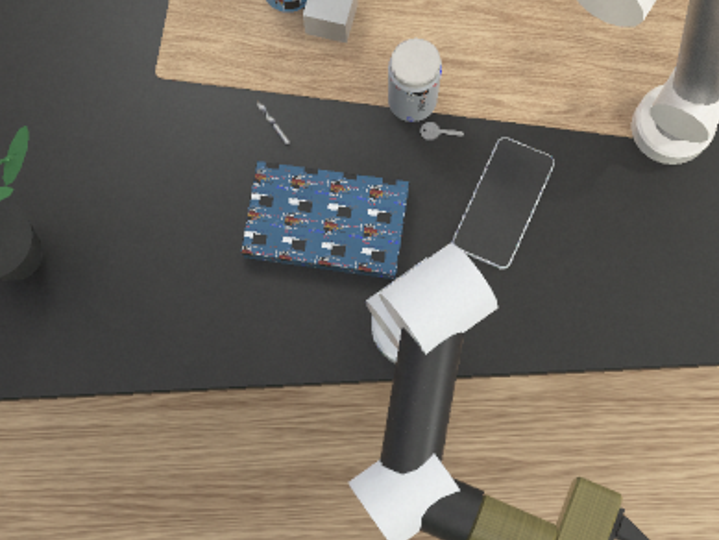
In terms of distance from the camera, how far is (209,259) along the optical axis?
53.08 inches

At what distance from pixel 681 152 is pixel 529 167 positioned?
18.3cm

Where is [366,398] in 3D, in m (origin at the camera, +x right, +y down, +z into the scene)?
(0.013, 0.237, 1.952)

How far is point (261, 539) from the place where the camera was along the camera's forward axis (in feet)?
6.244

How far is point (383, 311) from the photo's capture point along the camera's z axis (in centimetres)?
114.7

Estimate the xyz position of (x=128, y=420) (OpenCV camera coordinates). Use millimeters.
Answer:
(-432, 282, 1950)

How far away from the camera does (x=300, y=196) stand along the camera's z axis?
52.39 inches

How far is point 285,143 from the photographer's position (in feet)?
4.496

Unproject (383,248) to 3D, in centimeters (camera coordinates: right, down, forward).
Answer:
(2.9, -2.6, 131.5)

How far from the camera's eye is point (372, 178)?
133.4 cm

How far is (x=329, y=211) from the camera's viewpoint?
1326 mm

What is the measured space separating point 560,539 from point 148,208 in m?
0.674

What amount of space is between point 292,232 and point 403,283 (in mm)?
350

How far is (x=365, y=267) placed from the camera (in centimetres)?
131.1

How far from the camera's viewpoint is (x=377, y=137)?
4.519ft
